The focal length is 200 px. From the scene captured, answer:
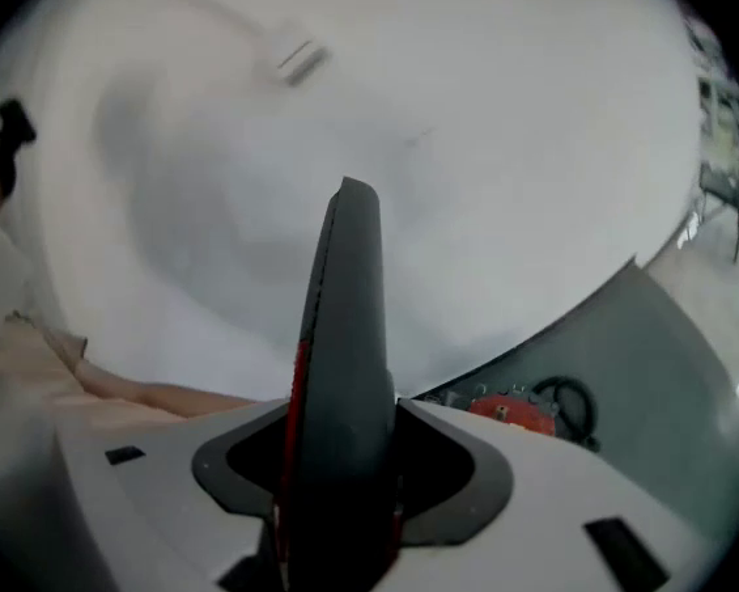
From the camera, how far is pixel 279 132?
0.928 feet

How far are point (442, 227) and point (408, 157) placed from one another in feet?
0.583

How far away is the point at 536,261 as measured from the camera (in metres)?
0.551

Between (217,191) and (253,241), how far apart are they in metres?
0.136

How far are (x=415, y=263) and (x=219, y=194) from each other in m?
0.489

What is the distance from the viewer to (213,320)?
54.7cm

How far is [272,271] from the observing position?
472mm

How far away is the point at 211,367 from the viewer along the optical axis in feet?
2.372

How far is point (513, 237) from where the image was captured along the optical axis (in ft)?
1.588

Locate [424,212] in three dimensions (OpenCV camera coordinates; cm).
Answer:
(12.4, -18.7, 42.3)

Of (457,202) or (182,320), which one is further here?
(182,320)

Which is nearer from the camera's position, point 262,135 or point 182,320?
point 262,135

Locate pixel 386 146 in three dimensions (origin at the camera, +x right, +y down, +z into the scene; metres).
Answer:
(0.035, -0.284, 0.327)

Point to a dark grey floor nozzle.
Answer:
[343,339]

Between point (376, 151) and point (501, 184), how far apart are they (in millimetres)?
299

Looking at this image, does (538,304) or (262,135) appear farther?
(538,304)

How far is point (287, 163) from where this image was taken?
1.054 feet

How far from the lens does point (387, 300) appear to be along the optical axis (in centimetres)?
58.3
